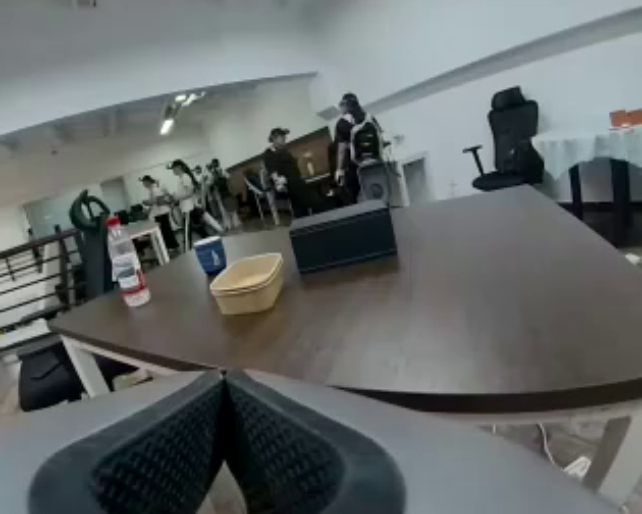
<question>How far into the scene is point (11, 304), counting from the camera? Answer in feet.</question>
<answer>9.0 feet</answer>
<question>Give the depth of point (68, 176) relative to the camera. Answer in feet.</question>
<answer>10.9 feet</answer>
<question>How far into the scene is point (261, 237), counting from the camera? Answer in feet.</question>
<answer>3.5 feet</answer>
